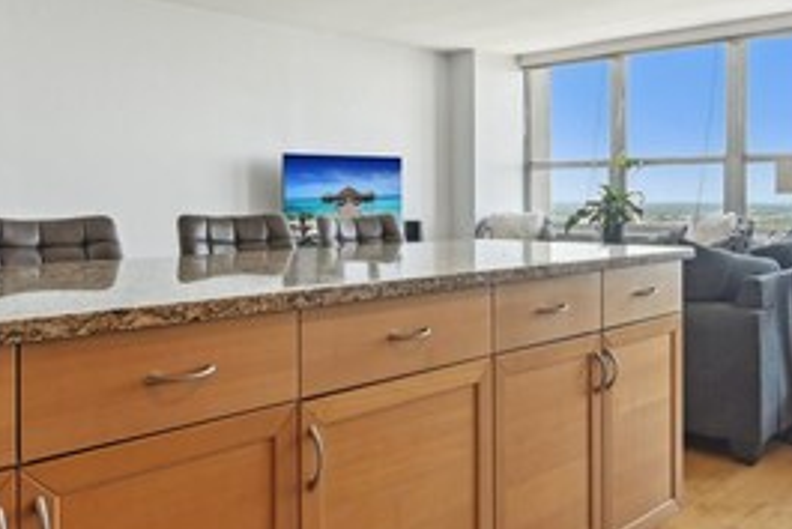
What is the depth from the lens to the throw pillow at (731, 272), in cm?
326.4
